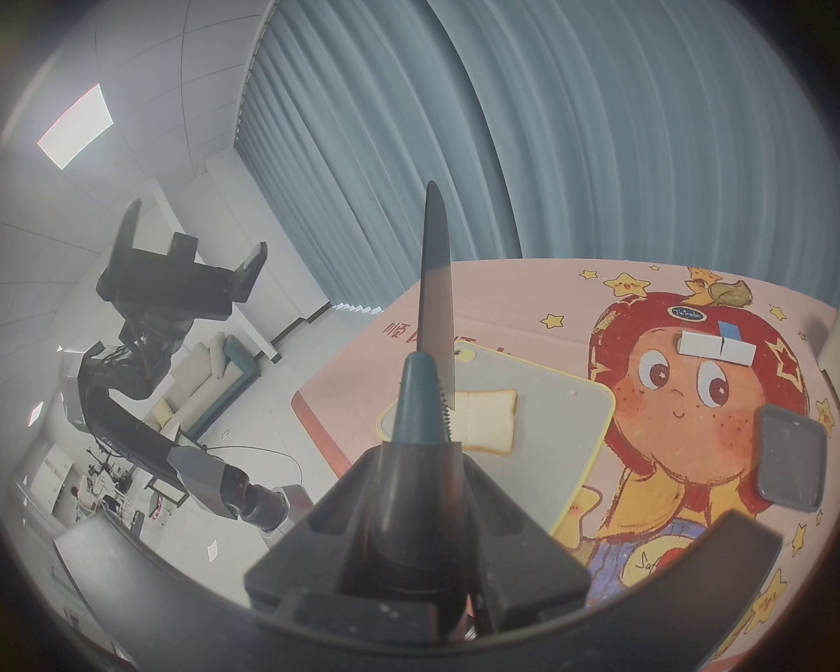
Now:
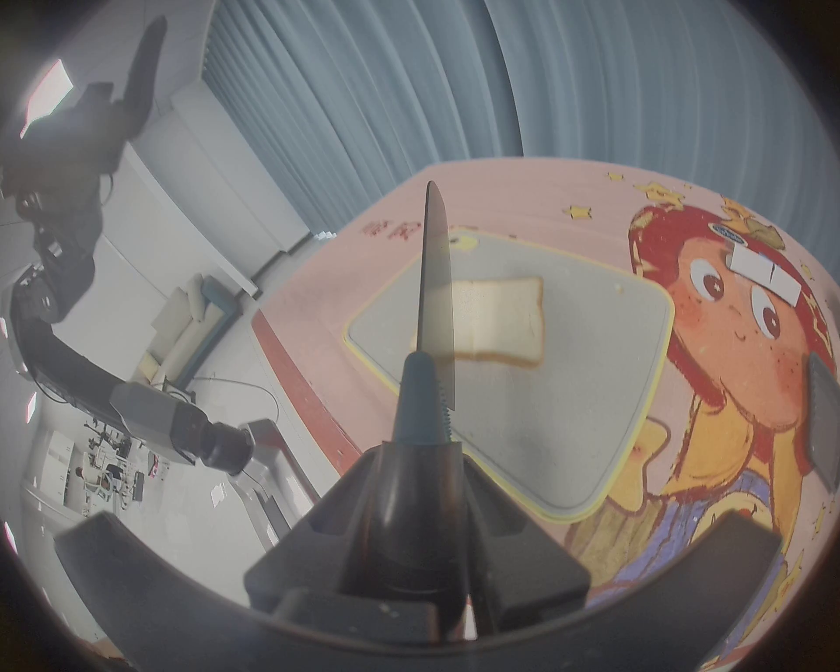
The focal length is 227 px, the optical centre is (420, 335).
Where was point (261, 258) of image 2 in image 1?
[282, 324]
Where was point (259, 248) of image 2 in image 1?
[281, 314]
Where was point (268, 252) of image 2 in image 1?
[288, 318]
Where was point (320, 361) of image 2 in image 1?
[358, 445]
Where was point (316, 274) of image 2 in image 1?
[348, 368]
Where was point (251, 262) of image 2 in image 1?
[272, 326]
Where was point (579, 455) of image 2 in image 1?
[533, 511]
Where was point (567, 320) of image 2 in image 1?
[532, 420]
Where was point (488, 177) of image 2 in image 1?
[486, 284]
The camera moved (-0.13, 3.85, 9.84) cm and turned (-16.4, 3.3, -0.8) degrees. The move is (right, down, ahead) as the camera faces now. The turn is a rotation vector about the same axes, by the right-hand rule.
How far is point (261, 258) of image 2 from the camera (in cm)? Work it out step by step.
In image 1: (282, 324)
Lens distortion: too large to triangulate
Estimated depth ≈ 286.0 cm
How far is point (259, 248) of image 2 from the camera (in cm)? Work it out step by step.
In image 1: (281, 314)
Lens distortion: too large to triangulate
Estimated depth ≈ 275.7 cm
